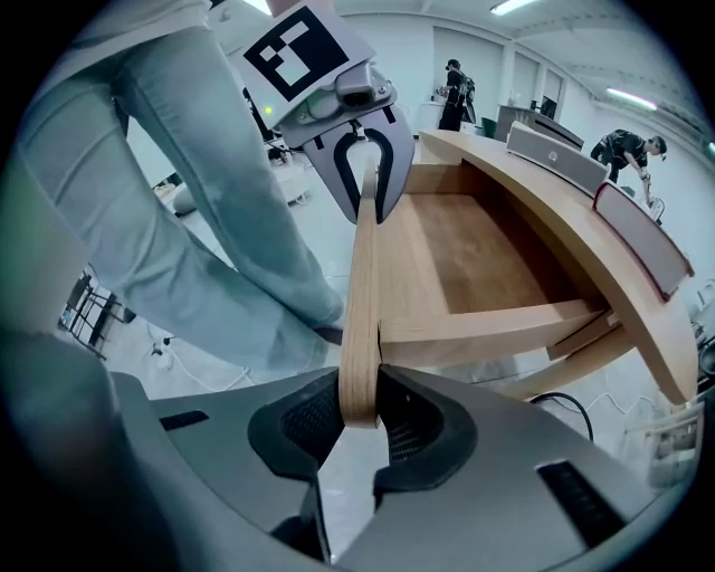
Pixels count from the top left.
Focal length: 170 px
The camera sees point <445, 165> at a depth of 11.1 in.
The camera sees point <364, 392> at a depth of 3.2 in.
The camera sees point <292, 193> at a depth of 41.0 in.
